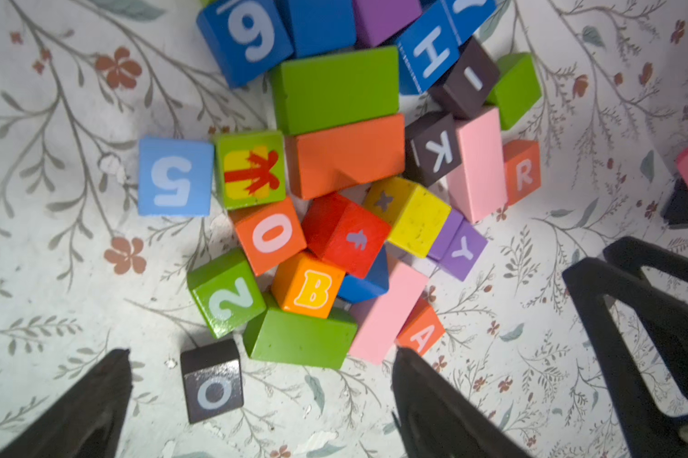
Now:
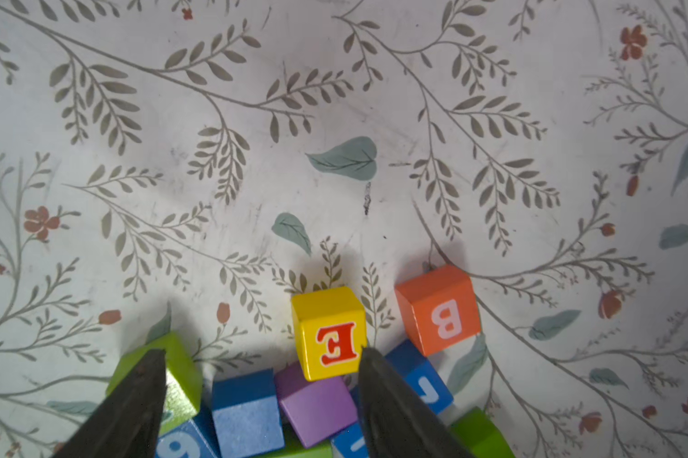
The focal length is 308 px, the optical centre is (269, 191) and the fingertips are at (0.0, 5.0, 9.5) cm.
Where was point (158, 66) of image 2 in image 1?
out of view
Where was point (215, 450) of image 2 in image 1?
[289, 39]
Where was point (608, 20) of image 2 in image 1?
out of view
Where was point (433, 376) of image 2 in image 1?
out of view
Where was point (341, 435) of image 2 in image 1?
[406, 34]
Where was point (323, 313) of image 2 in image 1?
out of view
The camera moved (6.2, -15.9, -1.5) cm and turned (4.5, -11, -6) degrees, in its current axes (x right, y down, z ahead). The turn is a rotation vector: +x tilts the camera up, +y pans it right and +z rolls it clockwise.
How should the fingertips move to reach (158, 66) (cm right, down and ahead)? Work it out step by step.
Same point in image 1: out of view, so can't triangulate
Depth by eye ≈ 12.4 cm
Right of the camera ≈ -4.5 cm
Down from the camera ≈ -4.7 cm
Offset = (right, down, depth) − fingertips = (-4.5, -4.7, 12.4) − (0.0, 5.0, 9.5) = (-4.5, -9.7, 2.9) cm
Would the fingertips close on that exact spot? no
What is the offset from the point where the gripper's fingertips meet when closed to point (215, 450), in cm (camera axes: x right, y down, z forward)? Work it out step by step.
Same point in image 1: (289, 39)
Lens distortion: small
With the camera's turn undone = (289, 39) rotated by (-4.5, 11, 6) degrees = (363, 69)
Disparity in y = 69 − 450 = -381 px
Pixels from centre = 69 − 191 = -122 px
Depth = (focal length × move down − pixels from centre × move ahead) ÷ disparity = (308 × (-15.9) − (-122) × (-1.5)) ÷ (-381) = (-4897.2 − 183) ÷ (-381) = -5080.2 ÷ (-381) = 13.3 cm
Right of the camera ≈ -2.3 cm
Down from the camera ≈ 10.6 cm
Offset = (right, down, depth) − fingertips = (-2.3, 10.6, 13.3) − (0.0, 5.0, 9.5) = (-2.3, 5.6, 3.8) cm
Would the fingertips close on that exact spot? no
